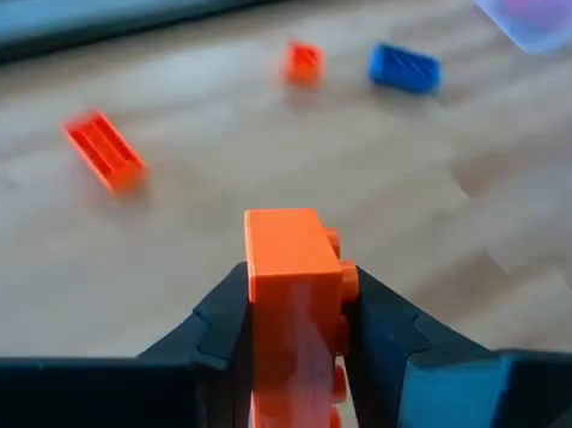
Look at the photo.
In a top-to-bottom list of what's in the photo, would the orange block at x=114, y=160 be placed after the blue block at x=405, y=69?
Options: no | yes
yes

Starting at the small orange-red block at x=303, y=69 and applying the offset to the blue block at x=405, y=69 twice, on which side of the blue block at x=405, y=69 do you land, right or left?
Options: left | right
right

